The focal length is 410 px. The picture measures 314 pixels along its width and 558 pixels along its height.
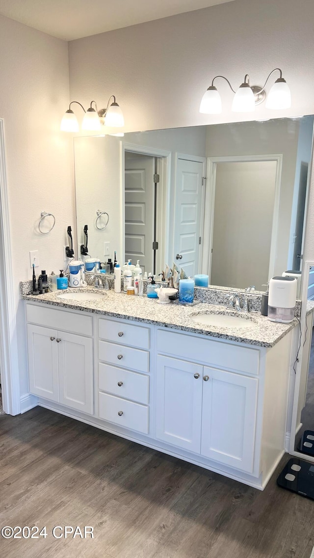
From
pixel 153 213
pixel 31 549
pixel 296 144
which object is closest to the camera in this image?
pixel 31 549

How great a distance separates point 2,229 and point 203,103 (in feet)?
4.88

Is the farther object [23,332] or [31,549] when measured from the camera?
[23,332]

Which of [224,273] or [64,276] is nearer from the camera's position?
[224,273]

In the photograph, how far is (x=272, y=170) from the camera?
2344 millimetres

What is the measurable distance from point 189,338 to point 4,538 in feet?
4.17

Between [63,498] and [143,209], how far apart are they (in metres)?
1.82

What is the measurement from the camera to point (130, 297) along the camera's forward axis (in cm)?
281

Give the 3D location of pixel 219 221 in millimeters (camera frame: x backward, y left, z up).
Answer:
(-2576, -391, 363)

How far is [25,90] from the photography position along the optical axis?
271cm

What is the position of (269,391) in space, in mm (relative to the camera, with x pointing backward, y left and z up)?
(-2070, -570, -568)

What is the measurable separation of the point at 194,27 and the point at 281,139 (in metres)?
0.89

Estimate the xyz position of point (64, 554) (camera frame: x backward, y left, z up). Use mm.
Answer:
(-1787, 404, -1206)

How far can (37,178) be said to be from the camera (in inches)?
113

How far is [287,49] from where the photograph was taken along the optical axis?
7.13 ft

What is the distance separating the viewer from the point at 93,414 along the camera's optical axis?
2670mm

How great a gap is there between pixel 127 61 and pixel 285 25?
3.50 feet

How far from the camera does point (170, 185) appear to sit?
2707 mm

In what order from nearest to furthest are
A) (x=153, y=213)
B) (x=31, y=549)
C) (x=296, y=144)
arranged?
(x=31, y=549) → (x=296, y=144) → (x=153, y=213)

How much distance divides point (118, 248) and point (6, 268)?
803mm

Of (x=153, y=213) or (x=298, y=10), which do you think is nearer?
(x=298, y=10)

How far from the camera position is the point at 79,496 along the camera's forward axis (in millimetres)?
2123

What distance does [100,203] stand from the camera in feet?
10.1
